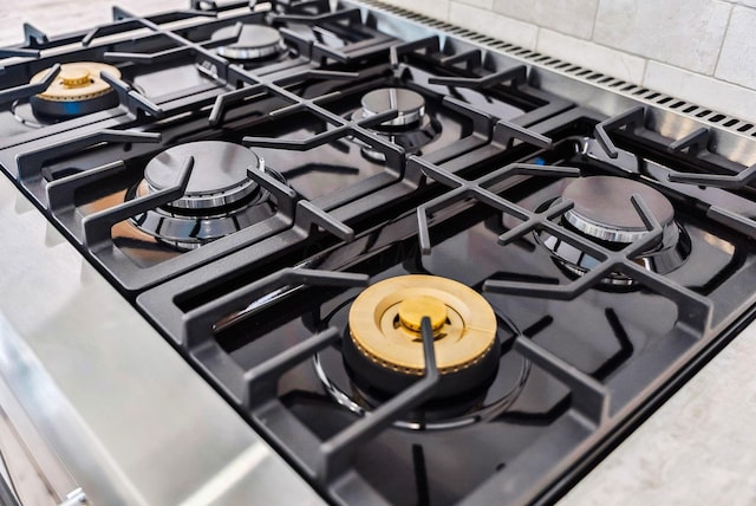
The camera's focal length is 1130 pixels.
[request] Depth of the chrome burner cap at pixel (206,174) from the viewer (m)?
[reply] 1.06 meters.
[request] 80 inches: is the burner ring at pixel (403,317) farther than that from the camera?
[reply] no
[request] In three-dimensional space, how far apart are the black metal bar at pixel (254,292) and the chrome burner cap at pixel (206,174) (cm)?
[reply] Roughly 22 centimeters in a straight line.
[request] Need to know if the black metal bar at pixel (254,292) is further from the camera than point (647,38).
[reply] no
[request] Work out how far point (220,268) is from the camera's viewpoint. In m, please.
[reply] Looks like 0.94 meters.
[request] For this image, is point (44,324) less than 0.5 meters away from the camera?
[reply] no
